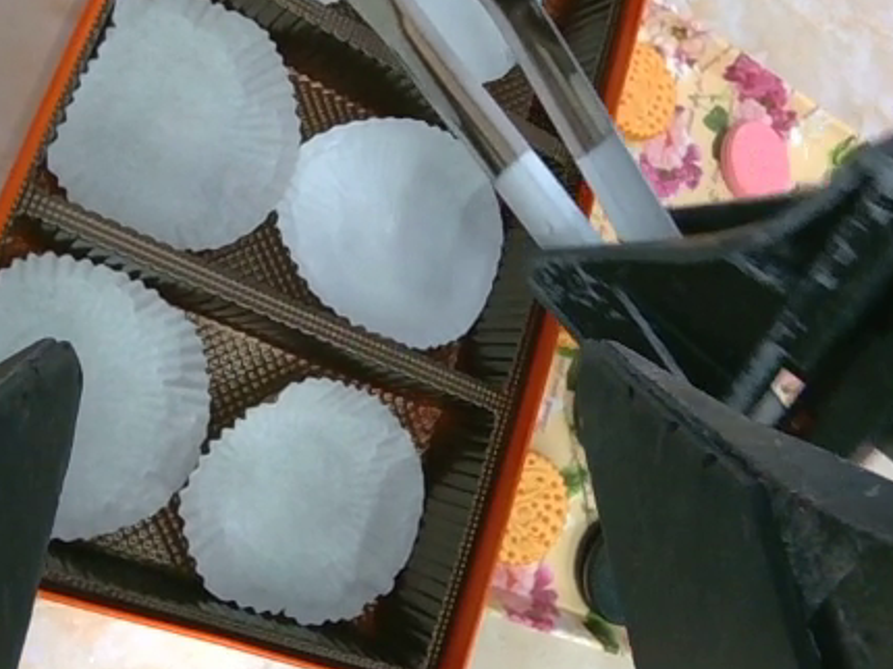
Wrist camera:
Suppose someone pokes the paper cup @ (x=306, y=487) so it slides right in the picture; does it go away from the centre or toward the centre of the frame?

Toward the centre

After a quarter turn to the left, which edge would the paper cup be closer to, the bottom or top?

Bottom

